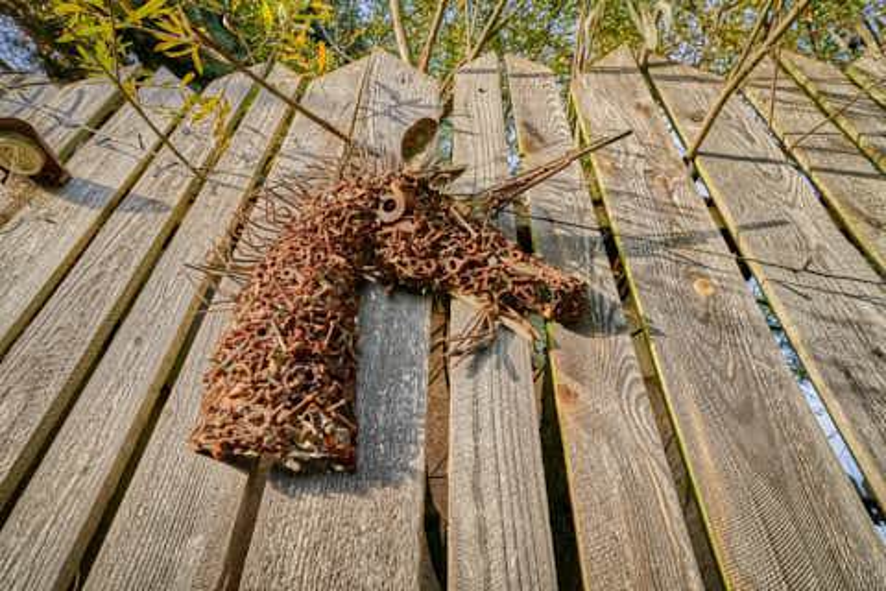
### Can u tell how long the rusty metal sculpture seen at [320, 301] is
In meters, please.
About 0.657 meters

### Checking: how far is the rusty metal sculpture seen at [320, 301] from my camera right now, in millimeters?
About 602 millimeters

